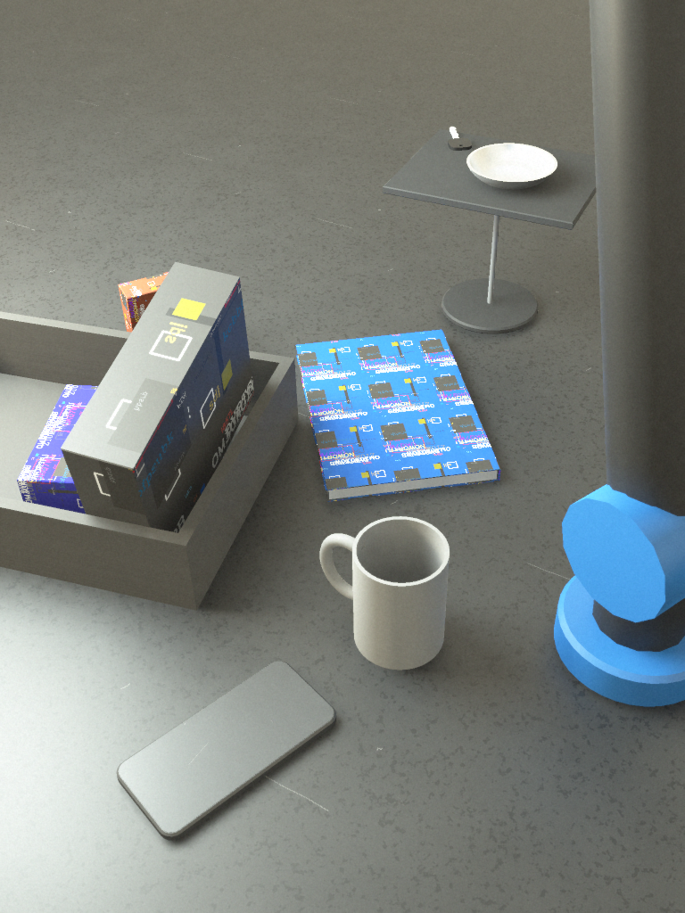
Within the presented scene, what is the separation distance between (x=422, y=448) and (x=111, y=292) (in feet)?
1.537

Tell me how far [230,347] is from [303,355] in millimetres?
214

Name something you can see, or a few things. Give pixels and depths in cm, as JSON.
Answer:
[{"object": "key", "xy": [458, 142], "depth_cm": 112.7}, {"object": "box", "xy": [166, 404], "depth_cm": 78.5}]

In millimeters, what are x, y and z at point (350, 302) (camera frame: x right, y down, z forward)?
(9, -178, 1200)

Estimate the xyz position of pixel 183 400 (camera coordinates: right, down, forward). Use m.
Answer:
(-0.125, -0.044, 0.812)

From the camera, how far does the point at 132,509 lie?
79.9cm

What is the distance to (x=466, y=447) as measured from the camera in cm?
97.4

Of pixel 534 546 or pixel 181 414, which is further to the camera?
pixel 534 546

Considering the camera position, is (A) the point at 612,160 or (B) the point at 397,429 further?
(B) the point at 397,429

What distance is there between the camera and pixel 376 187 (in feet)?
4.670

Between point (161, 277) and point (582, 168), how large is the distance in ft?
1.482

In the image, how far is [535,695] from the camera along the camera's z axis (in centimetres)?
77.6

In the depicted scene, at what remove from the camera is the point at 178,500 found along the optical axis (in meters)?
0.861

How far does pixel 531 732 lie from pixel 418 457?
299mm

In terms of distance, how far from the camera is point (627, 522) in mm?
677

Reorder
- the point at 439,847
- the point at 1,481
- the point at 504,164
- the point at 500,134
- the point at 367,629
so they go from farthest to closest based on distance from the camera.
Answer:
the point at 500,134, the point at 504,164, the point at 1,481, the point at 367,629, the point at 439,847

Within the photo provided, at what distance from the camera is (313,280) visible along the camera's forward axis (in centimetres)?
123.9

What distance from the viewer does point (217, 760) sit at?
28.71 inches
